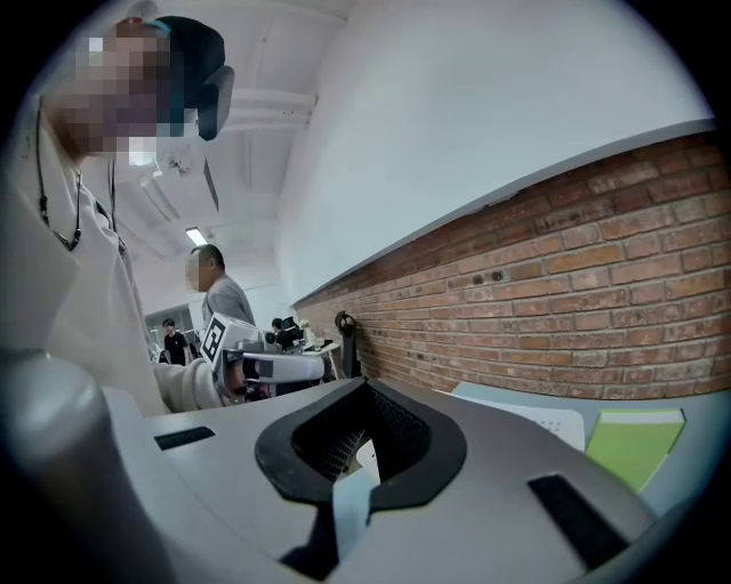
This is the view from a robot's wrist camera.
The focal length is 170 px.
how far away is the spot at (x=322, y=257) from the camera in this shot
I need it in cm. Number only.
133.7
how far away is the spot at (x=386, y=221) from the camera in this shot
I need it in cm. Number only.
66.9
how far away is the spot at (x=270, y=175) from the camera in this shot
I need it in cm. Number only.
180.1
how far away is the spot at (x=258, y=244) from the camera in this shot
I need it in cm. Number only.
360.9
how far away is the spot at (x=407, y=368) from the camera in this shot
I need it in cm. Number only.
99.8
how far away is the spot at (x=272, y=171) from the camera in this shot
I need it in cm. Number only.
175.7
